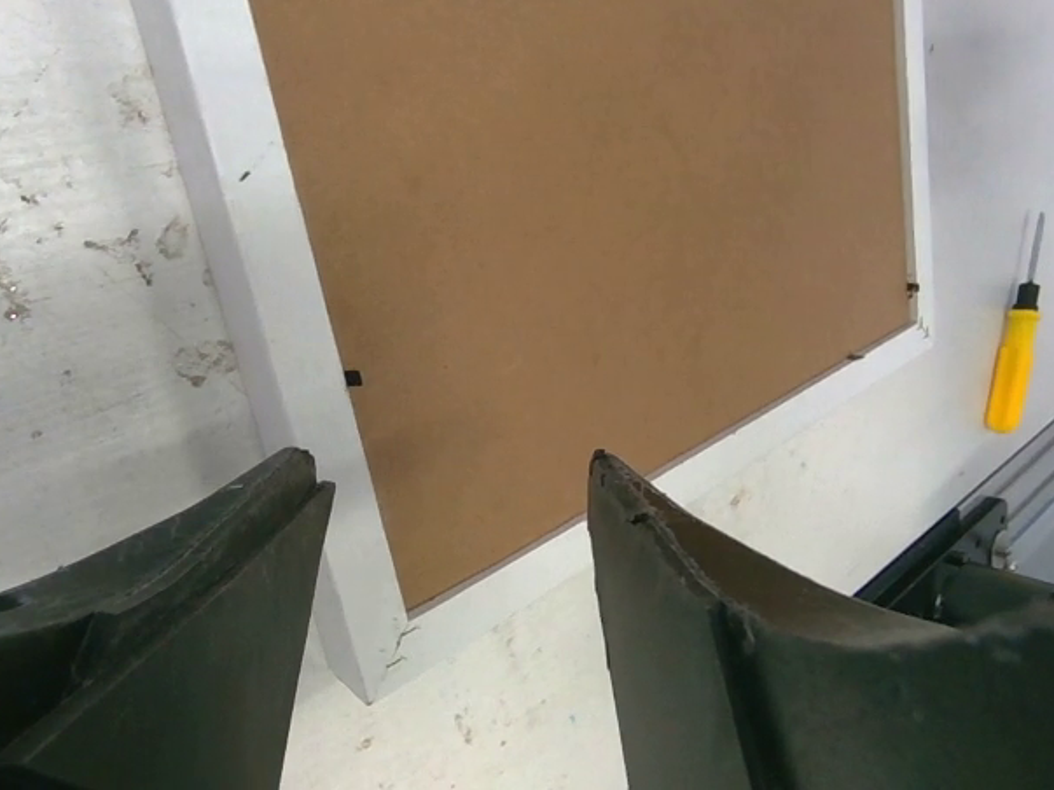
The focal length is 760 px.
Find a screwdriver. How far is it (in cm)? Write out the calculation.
Pixel: (1018, 343)
Opposite edges: (1000, 432), (1044, 214)
Apparent size = sqrt((1044 - 1000)**2 + (432 - 214)**2) = 222 px
Physical size ~ 15.8 cm
Distance from the camera = focal length * physical size / apparent size = 760 * 15.8 / 222 = 54.1 cm
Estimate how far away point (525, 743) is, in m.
0.28
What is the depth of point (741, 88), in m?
0.28
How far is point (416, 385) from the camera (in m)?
0.21
